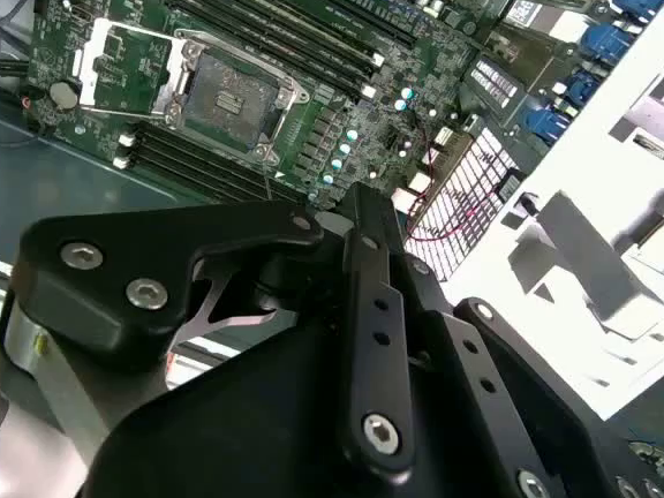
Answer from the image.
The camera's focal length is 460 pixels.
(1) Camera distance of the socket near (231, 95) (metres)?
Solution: approx. 0.332m
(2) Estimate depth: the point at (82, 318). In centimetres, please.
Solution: approx. 7.0cm
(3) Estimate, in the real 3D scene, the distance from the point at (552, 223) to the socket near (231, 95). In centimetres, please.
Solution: approx. 27.6cm
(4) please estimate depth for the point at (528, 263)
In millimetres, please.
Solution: approx. 405mm
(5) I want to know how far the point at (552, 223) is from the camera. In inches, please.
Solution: approx. 14.8in
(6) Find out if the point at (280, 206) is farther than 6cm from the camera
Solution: yes
